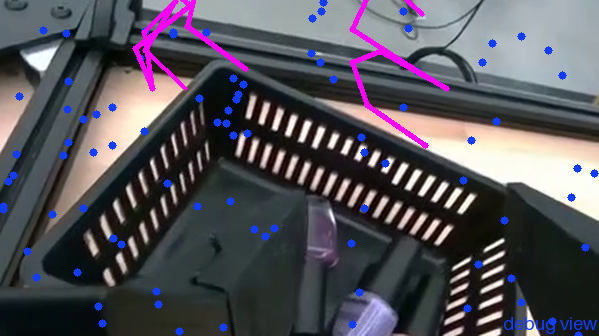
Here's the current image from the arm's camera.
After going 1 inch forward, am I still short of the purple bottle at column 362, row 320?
Yes.
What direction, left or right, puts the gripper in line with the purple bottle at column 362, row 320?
Left.
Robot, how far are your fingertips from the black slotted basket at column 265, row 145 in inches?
4.9 inches.
